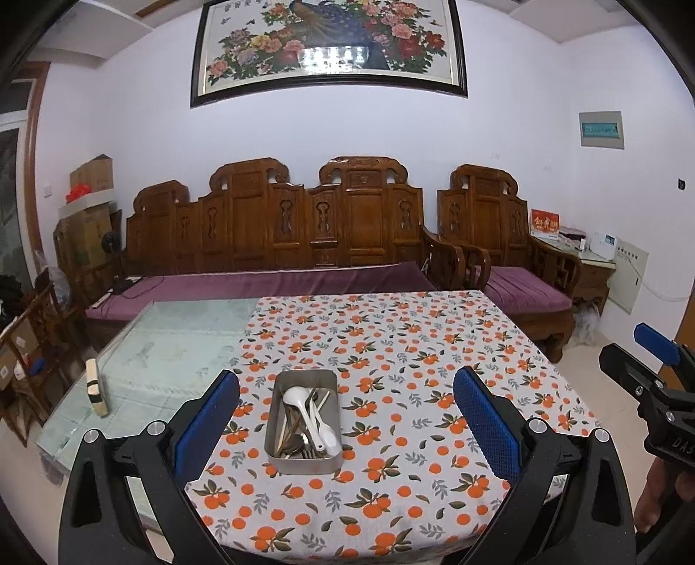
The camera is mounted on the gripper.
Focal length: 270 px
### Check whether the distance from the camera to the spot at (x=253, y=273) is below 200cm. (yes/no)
yes

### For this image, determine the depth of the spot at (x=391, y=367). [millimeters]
601mm

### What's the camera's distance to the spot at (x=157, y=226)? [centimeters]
147.7cm

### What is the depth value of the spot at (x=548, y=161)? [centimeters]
138.8cm

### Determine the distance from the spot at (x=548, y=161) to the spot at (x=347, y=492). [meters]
2.258m

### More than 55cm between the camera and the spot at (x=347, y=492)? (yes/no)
no

